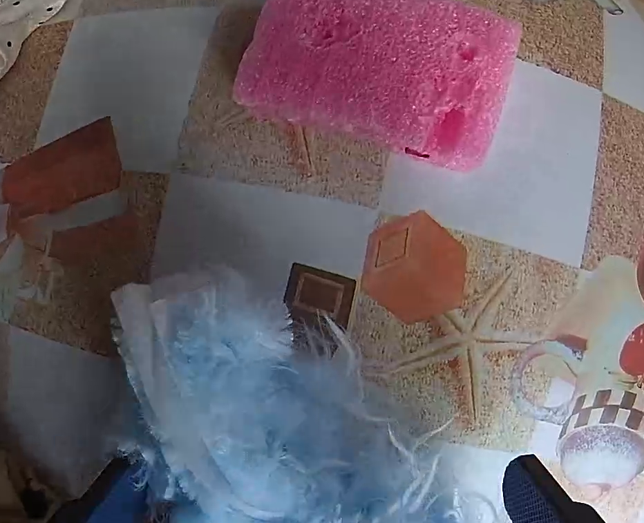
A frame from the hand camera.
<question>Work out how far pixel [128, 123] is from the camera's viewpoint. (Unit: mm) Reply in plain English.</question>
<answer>The z-distance from the camera to pixel [128, 123] is 131 mm.</answer>
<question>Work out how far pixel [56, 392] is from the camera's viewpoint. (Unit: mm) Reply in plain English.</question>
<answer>The z-distance from the camera to pixel [56, 392] is 134 mm.</answer>
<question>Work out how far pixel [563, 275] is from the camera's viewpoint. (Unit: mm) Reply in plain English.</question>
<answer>The z-distance from the camera to pixel [563, 275] is 117 mm.</answer>
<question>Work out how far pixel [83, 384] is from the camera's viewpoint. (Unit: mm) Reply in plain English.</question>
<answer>The z-distance from the camera to pixel [83, 384] is 133 mm.</answer>
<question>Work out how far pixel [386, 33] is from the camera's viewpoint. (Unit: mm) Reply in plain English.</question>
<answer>The z-distance from the camera to pixel [386, 33] is 101 mm.</answer>
